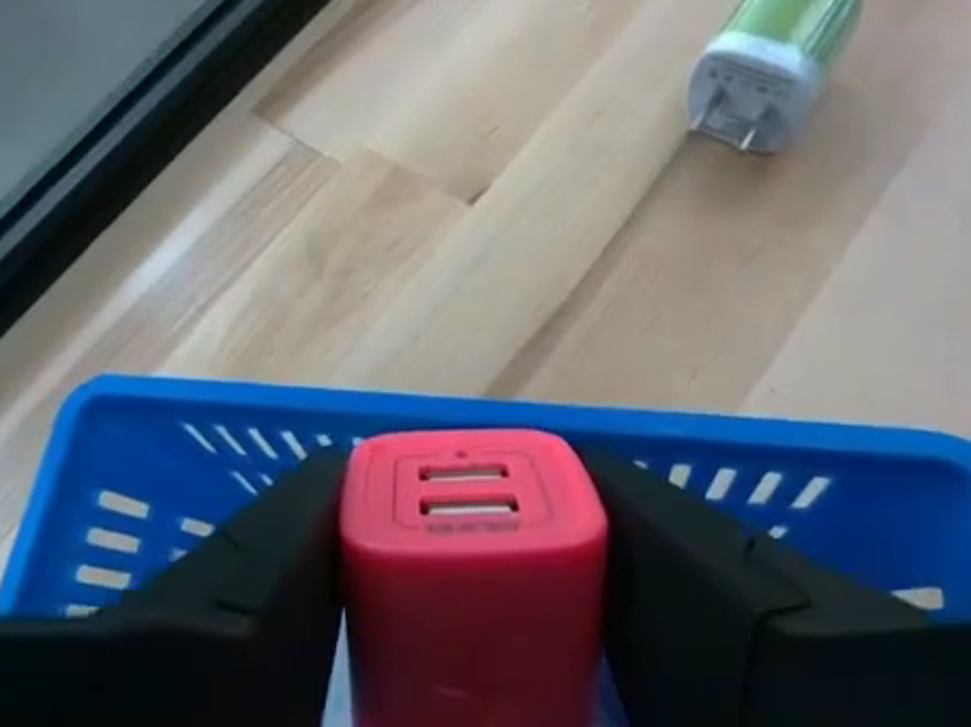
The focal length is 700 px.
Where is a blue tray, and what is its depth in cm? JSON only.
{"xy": [140, 481], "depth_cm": 13.3}
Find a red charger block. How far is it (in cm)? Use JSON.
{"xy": [474, 500], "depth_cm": 8.2}
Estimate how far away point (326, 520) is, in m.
0.080
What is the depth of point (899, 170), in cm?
17.8
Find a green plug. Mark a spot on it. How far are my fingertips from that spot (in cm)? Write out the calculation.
Where the fingertips would meet: pixel (466, 468), depth ≈ 11.0 cm
Green plug: pixel (774, 41), depth ≈ 16.4 cm
Ahead = object depth - fingertip depth = 16.4 - 11.0 = 5.4 cm
Right of the fingertips ≈ 7.9 cm
Down from the fingertips ≈ -9.2 cm
Distance = sqrt(ahead^2 + right^2 + down^2) = sqrt(5.4^2 + 7.9^2 + (-9.2)^2) = 13.3 cm
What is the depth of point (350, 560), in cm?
7.7
